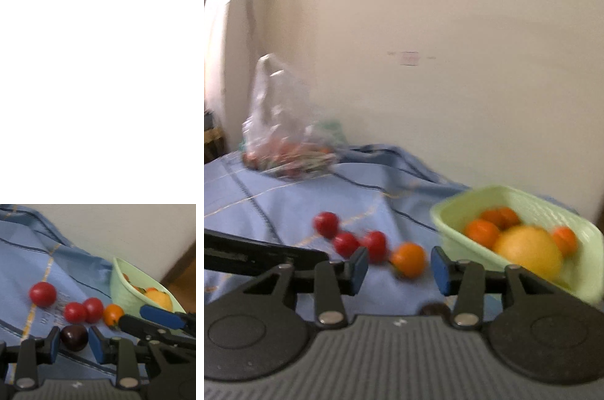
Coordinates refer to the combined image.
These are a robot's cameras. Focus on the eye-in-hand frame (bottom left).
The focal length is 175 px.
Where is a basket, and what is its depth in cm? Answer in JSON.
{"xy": [122, 290], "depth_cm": 25.9}
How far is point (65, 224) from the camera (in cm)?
35.7
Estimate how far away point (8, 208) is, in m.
0.314
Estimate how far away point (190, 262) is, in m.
0.399
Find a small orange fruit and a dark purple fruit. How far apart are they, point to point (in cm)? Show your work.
Small orange fruit: at (113, 314), depth ≈ 21.9 cm
Dark purple fruit: at (74, 337), depth ≈ 14.8 cm
Difference across the image ≈ 4.9 cm
Depth difference = 21.9 − 14.8 = 7.1 cm
Straight-line distance = √(difference across the image² + depth difference²) = √(4.9² + 7.1²) = 8.6 cm
